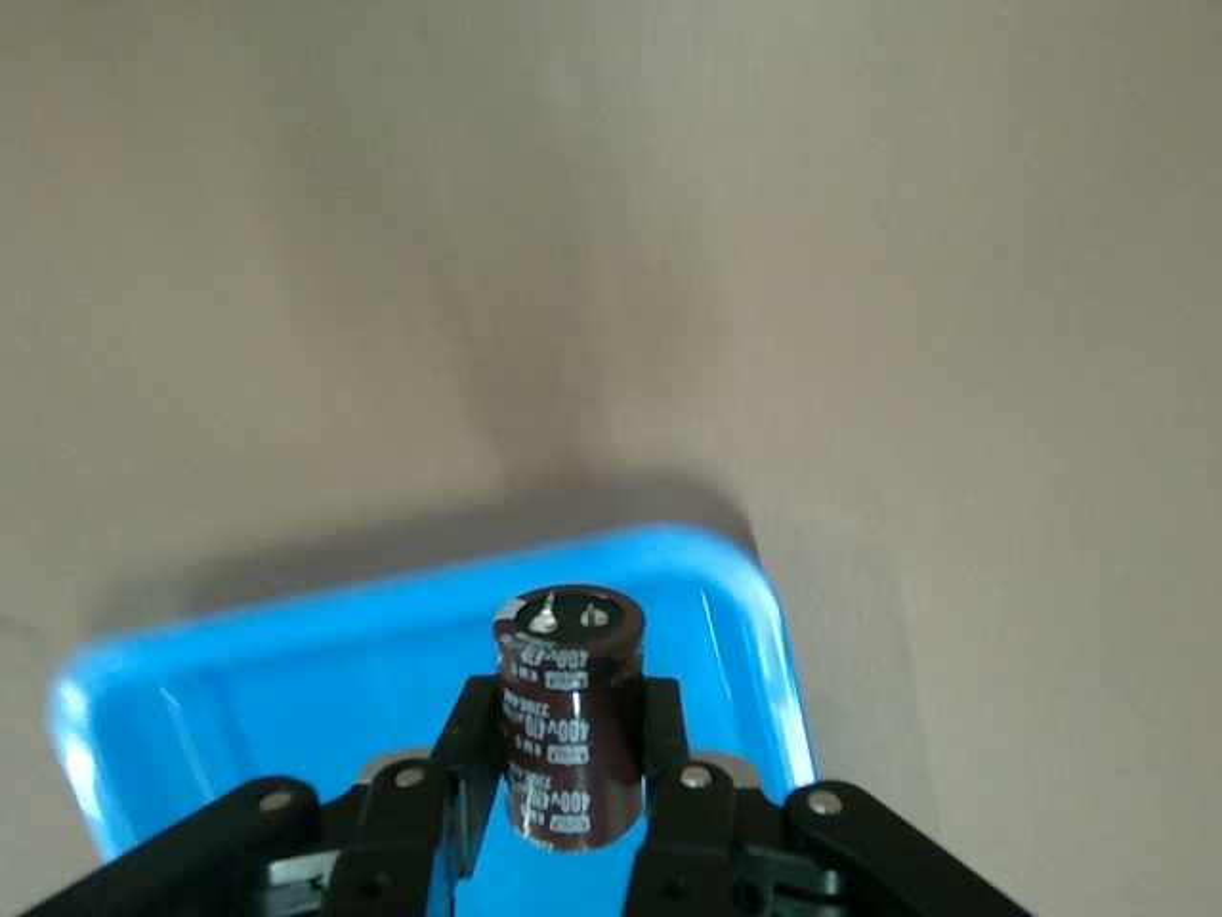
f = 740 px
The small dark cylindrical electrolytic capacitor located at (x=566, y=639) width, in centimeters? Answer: 2.7 centimeters
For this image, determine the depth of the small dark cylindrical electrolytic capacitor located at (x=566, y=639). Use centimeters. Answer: That's 13.9 centimeters.
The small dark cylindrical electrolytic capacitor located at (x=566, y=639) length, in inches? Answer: close to 2.0 inches
